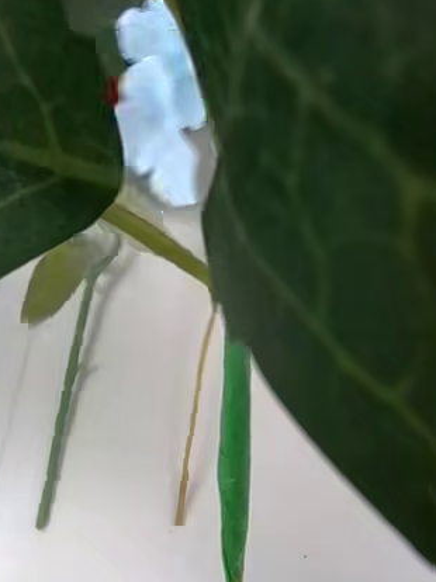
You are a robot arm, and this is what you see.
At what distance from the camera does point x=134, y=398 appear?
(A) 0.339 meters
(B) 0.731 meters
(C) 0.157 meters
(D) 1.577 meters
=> A
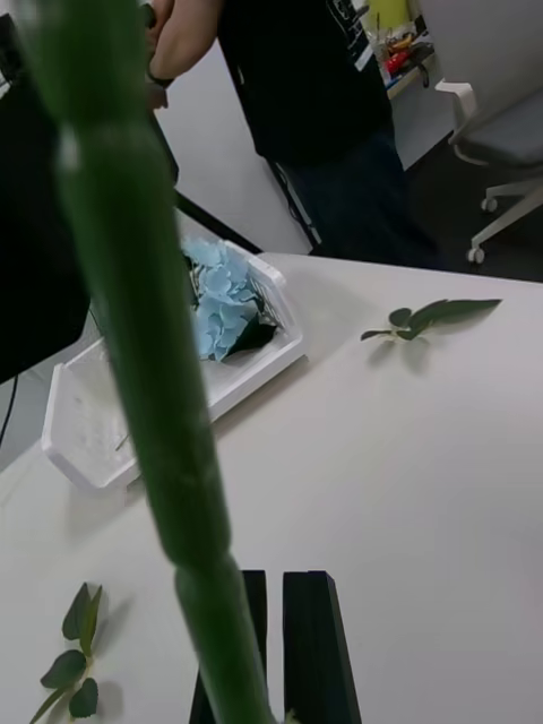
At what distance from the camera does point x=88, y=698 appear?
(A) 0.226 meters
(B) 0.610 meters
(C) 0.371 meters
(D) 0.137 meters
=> C
